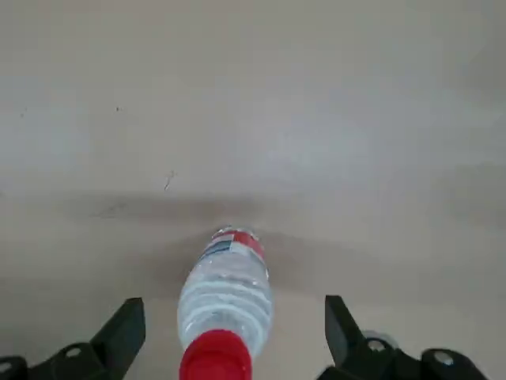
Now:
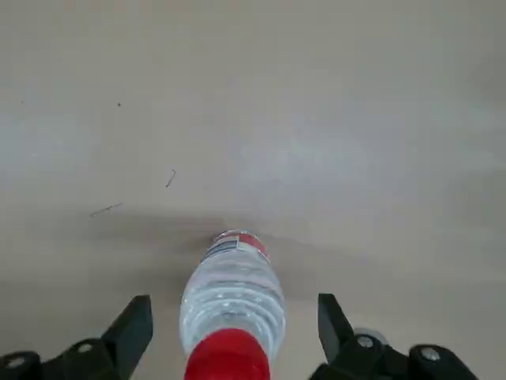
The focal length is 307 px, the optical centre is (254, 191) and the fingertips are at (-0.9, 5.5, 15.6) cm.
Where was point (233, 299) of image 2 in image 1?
[225, 300]
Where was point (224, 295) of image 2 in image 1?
[216, 297]
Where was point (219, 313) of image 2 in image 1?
[212, 312]
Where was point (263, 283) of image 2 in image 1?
[253, 286]
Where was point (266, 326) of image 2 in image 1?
[254, 327]
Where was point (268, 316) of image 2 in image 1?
[256, 317]
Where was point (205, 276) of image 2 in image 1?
[199, 278]
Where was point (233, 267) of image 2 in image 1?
[225, 270]
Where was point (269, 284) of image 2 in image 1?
[259, 286]
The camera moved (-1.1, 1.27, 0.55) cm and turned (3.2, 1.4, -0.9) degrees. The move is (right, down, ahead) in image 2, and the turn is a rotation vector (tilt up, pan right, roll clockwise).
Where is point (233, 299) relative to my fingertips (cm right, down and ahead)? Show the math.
Match in image 1: (225, 300)
Lens distortion: small
Without the rotation = (225, 300) rotated by (-3.2, -1.4, 0.9) degrees = (215, 320)
Disparity in y = 320 − 299 = 21 px
Pixels from centre = 320 − 191 = 129 px
Depth = (focal length × move down − pixels from centre × move ahead) ÷ disparity = (307 × 1.27 − 129 × 0.55) ÷ 21 = (389.89 − 70.95) ÷ 21 = 318.94 ÷ 21 = 15.2 cm
Right of the camera = (x − centre x) × depth ÷ focal length = (233 − 254) × 15.2 ÷ 307 = -1.0 cm
Down from the camera = (y − centre y) × depth ÷ focal length = (299 − 191) × 15.2 ÷ 307 = 5.3 cm
From the fingertips = (right, down, depth) − fingertips = (-1.0, 5.3, 15.2) − (-0.9, 5.5, 15.6) = (-0.1, -0.2, -0.4) cm
Between the fingers? yes
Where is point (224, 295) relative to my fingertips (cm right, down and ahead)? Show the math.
Match in image 1: (216, 297)
Lens distortion: small
Without the rotation = (216, 297) rotated by (-3.2, -1.4, 0.9) degrees = (206, 316)
Disparity in y = 316 − 295 = 21 px
Pixels from centre = 316 − 191 = 125 px
Depth = (focal length × move down − pixels from centre × move ahead) ÷ disparity = (307 × 1.27 − 125 × 0.55) ÷ 21 = (389.89 − 68.75) ÷ 21 = 321.14 ÷ 21 = 15.3 cm
Right of the camera = (x − centre x) × depth ÷ focal length = (224 − 254) × 15.3 ÷ 307 = -1.5 cm
Down from the camera = (y − centre y) × depth ÷ focal length = (295 − 191) × 15.3 ÷ 307 = 5.2 cm
From the fingertips = (right, down, depth) − fingertips = (-1.5, 5.2, 15.3) − (-0.9, 5.5, 15.6) = (-0.6, -0.3, -0.3) cm
Between the fingers? yes
